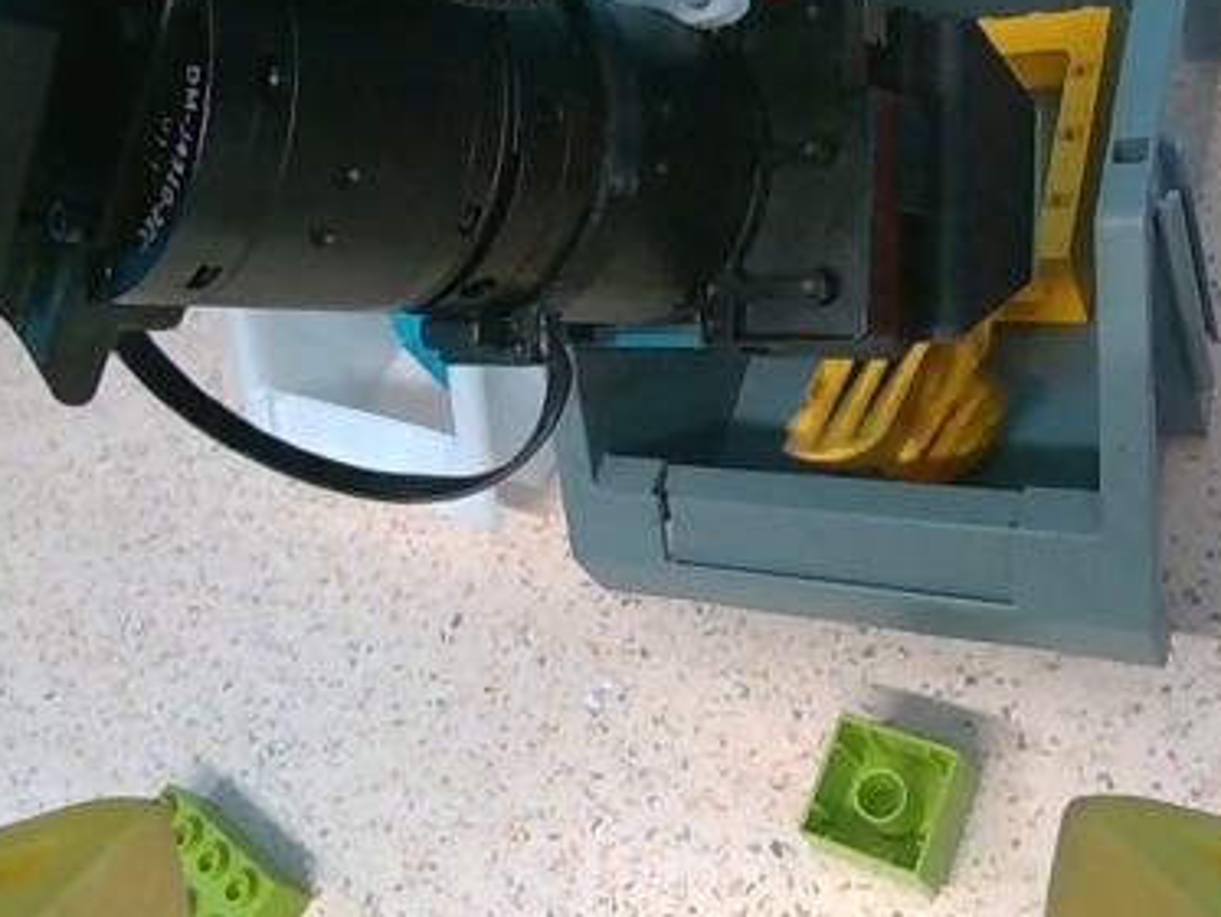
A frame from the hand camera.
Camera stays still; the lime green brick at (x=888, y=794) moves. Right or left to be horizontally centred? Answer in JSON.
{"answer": "left"}
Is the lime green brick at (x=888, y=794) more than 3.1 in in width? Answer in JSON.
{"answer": false}
